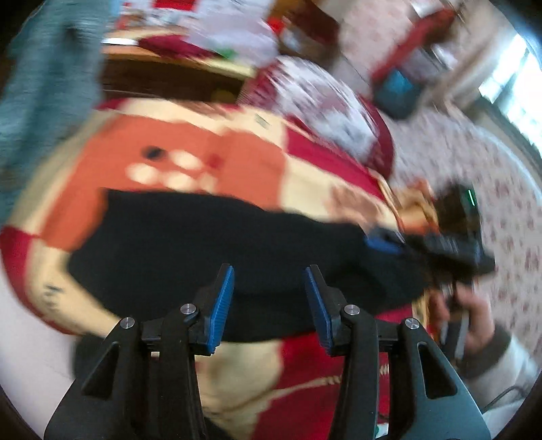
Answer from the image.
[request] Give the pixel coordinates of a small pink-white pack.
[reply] not found
[request] Let me know the depth of the black pants located at column 210, row 244.
[reply] 19 cm
